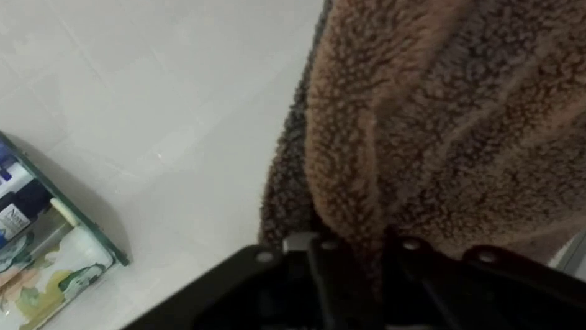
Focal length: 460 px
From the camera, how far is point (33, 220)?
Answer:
about 26.2in
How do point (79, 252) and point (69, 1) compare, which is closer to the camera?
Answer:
point (79, 252)
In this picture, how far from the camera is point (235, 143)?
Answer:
about 32.7in
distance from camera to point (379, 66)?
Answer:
about 4.7in
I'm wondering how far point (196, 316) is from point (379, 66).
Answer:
about 3.0in
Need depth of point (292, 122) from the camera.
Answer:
about 5.1in
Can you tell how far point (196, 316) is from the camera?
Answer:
about 3.8in
